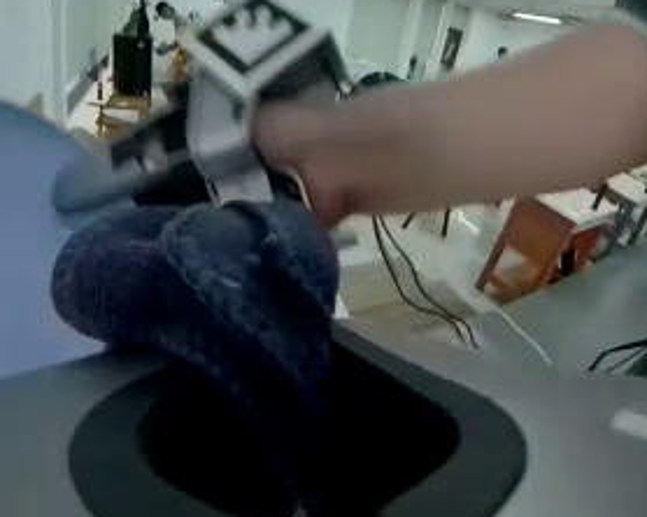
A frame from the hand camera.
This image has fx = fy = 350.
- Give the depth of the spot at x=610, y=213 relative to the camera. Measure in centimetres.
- Approx. 176.9 cm
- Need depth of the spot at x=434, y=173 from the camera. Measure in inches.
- Approx. 6.9 in
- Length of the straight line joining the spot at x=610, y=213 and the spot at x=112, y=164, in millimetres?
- Approx. 2381 mm
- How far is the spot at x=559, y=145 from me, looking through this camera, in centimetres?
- Approx. 15.6 cm
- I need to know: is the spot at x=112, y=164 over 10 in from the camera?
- No
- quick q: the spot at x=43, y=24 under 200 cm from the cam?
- Yes
